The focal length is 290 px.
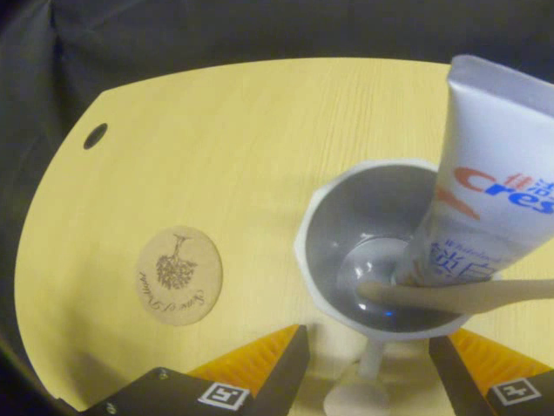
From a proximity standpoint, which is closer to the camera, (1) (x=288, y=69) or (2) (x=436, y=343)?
(2) (x=436, y=343)

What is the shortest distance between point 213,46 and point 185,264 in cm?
49.0

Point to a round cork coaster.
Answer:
(179, 275)

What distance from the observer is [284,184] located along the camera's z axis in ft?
0.777

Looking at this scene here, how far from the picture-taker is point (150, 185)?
0.283 meters

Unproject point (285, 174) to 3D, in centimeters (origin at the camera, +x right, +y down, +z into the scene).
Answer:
(0.7, -3.2, 24.1)

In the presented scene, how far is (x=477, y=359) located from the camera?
7.8 centimetres

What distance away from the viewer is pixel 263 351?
0.397ft

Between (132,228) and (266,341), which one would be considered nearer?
(266,341)

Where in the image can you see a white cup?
[342, 262]

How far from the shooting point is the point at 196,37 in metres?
0.464

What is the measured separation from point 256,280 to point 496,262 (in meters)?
0.166

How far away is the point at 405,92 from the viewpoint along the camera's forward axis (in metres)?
0.261

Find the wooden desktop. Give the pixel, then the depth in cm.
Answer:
[229,131], 29.1 cm

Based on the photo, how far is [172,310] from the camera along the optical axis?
0.204 m

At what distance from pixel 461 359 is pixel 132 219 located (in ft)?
0.973

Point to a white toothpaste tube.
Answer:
[516, 174]

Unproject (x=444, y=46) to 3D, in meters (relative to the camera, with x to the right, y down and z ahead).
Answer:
(0.242, -0.299, 0.318)

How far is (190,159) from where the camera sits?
0.936 ft

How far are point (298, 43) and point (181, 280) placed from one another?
17.94 inches
